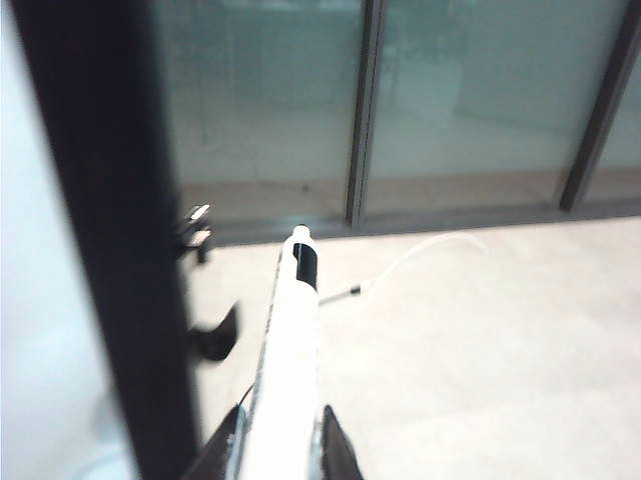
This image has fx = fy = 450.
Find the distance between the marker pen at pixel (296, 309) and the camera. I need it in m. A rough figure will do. roughly 0.13 m
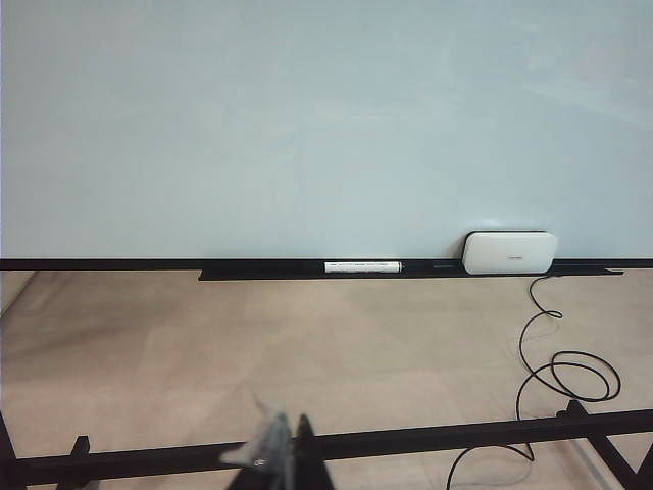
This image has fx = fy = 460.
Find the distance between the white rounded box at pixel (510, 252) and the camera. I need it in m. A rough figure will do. roughly 0.64 m
